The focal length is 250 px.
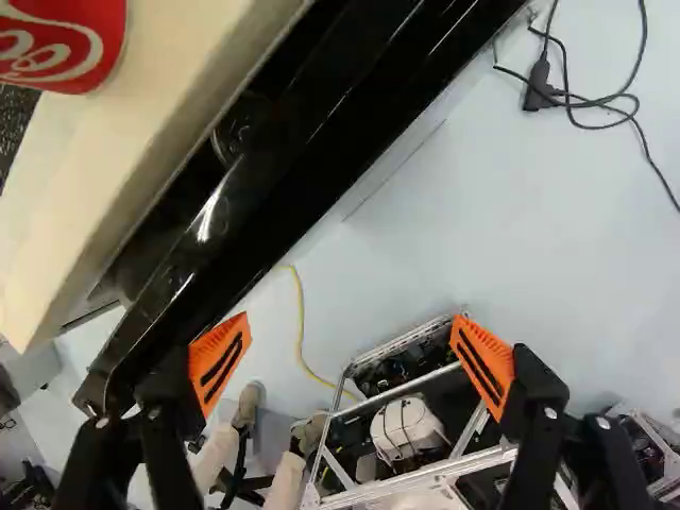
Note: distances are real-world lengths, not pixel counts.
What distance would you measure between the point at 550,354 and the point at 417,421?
0.698 meters

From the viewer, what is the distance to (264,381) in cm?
122.8

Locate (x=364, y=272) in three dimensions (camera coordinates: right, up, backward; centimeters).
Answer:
(5.9, -2.4, -94.9)

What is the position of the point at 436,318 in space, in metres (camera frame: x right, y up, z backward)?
(0.322, -0.193, -0.939)

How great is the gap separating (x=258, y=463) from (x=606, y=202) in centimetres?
200.7

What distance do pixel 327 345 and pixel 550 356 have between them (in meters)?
0.869

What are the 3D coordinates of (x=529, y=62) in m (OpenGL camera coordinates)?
(0.500, 0.566, -0.682)

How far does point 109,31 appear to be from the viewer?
9.4 centimetres

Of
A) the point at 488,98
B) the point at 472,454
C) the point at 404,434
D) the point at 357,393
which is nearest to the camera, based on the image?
the point at 472,454

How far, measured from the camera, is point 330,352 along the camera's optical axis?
1.100m

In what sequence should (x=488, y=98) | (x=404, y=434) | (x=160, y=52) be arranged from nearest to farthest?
(x=160, y=52)
(x=404, y=434)
(x=488, y=98)

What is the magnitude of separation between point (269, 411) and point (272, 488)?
327 mm

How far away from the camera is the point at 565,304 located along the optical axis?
88.2 cm

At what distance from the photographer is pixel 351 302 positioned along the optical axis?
1.002 metres

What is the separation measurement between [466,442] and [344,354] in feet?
2.152

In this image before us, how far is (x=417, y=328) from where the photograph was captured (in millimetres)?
949

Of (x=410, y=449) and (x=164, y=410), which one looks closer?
(x=164, y=410)

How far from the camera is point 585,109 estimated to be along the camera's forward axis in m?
0.696

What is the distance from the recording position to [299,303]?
1.038m

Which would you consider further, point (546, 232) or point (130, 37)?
point (546, 232)

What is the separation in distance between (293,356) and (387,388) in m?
0.449

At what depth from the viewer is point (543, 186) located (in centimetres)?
78.2

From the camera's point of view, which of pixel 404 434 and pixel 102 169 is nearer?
pixel 102 169
